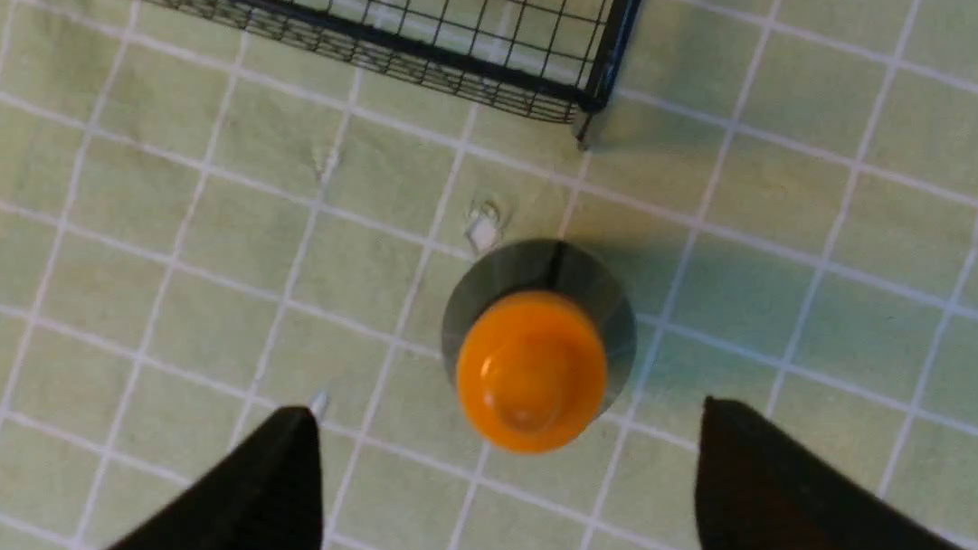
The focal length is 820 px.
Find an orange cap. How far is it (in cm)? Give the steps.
Pixel: (531, 370)
Edges: (477, 319), (586, 427)
Span in the image = sqrt((586 - 477)^2 + (427 - 319)^2) = 153 px
Actual span: about 3.7 cm
Depth = focal length * actual span / span in the image = 820 * 3.7 / 153 = 19.8 cm
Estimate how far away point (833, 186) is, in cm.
31.3
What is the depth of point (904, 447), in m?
0.311
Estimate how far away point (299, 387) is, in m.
0.328
